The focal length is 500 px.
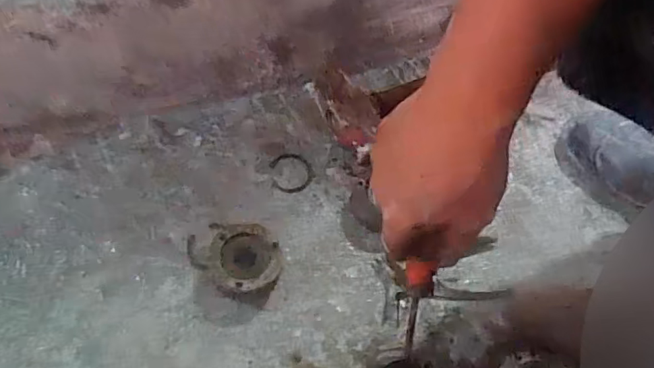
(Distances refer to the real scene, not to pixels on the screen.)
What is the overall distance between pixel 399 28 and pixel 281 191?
269 mm

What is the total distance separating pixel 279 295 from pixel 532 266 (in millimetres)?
260

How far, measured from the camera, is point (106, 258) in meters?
0.484

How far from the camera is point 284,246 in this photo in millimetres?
508

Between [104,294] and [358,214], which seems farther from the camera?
[358,214]

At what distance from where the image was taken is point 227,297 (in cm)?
47.6

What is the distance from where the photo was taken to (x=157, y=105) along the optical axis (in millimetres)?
566

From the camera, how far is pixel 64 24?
0.485 meters

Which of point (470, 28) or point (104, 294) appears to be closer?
point (470, 28)

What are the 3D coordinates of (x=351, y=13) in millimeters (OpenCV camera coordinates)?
(29, -203, 600)

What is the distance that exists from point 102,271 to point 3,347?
9.9cm

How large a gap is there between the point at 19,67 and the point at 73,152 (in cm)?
9.6

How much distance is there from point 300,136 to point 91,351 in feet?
0.989

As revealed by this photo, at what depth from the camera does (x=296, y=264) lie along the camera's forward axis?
1.639 ft

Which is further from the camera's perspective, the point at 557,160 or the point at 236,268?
the point at 557,160

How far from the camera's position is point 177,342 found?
0.452m

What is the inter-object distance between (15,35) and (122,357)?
1.050ft

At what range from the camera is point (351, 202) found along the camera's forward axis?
535mm

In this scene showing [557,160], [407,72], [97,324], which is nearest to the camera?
[97,324]

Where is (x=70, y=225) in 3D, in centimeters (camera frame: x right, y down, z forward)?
(-25.2, 4.1, 49.6)

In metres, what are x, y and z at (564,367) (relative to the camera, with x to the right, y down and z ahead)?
(0.209, 0.162, 0.443)

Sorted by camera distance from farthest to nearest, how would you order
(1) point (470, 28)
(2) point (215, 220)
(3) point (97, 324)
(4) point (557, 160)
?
1. (4) point (557, 160)
2. (2) point (215, 220)
3. (3) point (97, 324)
4. (1) point (470, 28)

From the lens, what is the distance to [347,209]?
0.532m
